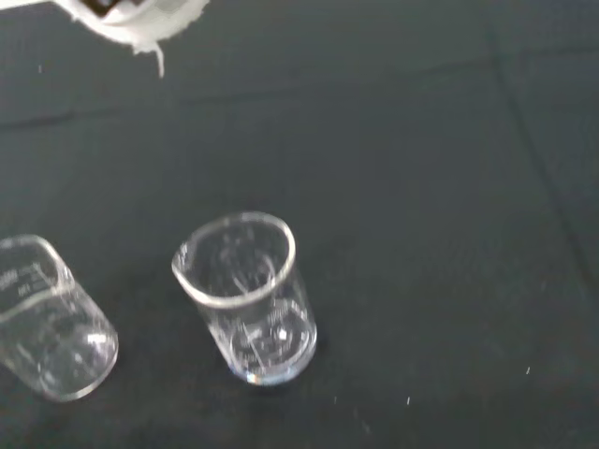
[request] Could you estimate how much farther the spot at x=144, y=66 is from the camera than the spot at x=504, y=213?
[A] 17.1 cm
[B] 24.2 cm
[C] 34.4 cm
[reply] B
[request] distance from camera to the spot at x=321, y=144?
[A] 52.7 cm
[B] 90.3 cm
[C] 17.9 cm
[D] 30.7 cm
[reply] A
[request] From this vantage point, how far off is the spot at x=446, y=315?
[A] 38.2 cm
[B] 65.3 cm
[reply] A
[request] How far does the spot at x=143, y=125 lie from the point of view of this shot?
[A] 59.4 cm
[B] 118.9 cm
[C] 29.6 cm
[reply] A
